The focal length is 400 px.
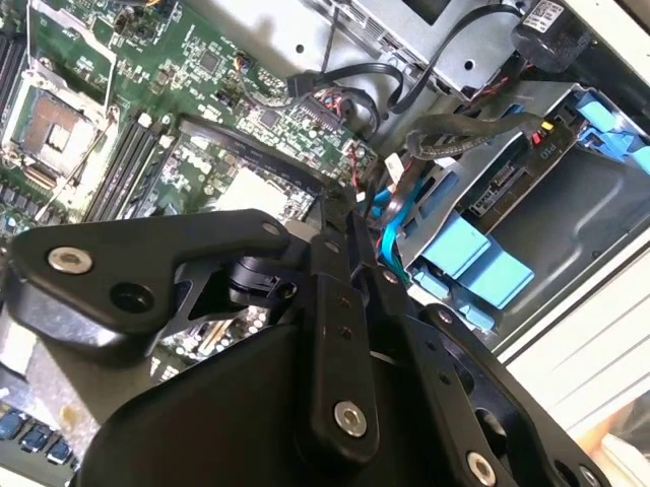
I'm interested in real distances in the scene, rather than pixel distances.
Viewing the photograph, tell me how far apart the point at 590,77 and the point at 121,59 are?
303mm

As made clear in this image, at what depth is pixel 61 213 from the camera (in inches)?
13.66

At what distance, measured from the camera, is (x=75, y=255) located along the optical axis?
70 millimetres

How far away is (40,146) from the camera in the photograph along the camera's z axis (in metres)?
0.324

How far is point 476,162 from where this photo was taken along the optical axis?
0.205 m

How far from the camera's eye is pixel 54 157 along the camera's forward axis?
1.074ft

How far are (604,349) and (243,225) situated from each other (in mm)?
437

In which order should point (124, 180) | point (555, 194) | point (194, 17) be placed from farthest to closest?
point (124, 180)
point (194, 17)
point (555, 194)

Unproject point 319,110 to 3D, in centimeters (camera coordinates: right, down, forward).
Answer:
(-0.3, -9.9, 30.1)

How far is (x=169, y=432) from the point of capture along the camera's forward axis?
2.21 inches

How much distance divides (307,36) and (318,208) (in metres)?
0.208

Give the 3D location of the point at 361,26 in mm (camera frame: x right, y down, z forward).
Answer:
(27, -155, 288)

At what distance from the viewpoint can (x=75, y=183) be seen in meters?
0.334

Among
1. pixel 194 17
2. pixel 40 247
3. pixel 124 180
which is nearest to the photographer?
pixel 40 247

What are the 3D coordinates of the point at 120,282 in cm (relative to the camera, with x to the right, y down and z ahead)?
(-3.5, 0.7, 6.9)

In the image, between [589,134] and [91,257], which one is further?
[589,134]

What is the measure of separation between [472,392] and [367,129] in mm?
244

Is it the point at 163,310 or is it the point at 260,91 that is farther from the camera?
the point at 260,91

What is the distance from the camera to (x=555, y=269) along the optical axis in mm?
214

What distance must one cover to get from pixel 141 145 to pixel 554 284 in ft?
0.973

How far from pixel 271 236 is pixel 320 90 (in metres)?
0.220

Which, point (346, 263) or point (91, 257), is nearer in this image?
point (91, 257)

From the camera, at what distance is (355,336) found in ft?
0.273
